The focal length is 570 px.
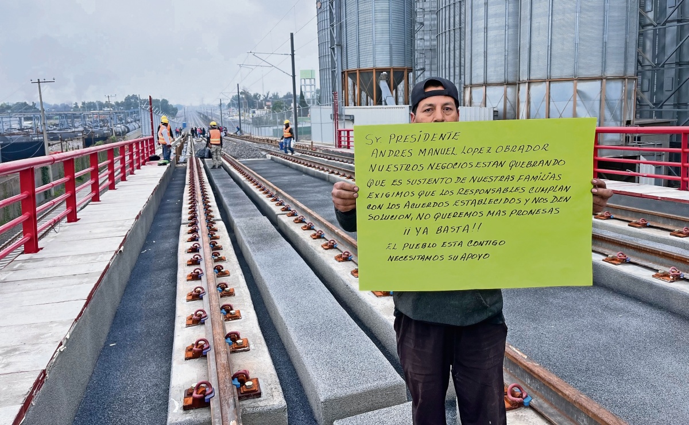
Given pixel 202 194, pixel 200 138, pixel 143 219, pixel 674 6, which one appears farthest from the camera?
pixel 200 138

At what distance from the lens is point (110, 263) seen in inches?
233

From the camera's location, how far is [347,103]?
42938mm

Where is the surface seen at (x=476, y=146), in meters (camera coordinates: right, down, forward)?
(0.54, -0.27, 2.30)

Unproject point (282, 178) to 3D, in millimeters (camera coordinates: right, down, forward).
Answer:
(-2033, -1125, 18625)

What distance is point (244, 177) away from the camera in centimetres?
1864

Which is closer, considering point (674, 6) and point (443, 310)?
point (443, 310)

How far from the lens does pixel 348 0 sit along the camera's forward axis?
138 ft

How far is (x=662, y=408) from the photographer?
12.0 feet

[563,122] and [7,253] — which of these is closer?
[563,122]

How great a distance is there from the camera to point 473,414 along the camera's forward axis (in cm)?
234

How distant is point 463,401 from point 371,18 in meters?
41.8

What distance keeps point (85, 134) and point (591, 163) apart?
2543 inches

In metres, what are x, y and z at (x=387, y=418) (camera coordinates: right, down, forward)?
(0.27, 1.26, 3.46)

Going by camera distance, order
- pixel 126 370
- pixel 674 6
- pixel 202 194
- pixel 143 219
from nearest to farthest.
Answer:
pixel 126 370, pixel 143 219, pixel 202 194, pixel 674 6

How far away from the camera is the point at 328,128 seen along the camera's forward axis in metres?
39.6

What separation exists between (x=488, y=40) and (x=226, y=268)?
25.0 meters

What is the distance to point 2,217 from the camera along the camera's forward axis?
16703mm

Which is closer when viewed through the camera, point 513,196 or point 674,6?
point 513,196

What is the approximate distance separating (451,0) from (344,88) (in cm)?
1180

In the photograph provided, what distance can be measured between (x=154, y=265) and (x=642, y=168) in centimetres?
1859

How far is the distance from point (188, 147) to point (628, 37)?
1405 inches

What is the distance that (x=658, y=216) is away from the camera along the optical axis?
812cm
